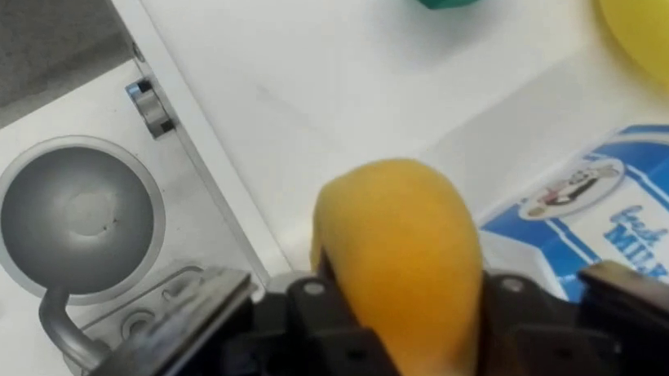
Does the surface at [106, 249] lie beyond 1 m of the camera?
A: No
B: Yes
A
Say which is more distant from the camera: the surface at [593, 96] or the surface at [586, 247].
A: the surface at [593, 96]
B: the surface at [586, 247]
A
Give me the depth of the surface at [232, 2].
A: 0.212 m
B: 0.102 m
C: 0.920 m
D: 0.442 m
A
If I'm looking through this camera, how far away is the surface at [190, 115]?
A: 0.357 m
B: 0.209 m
B
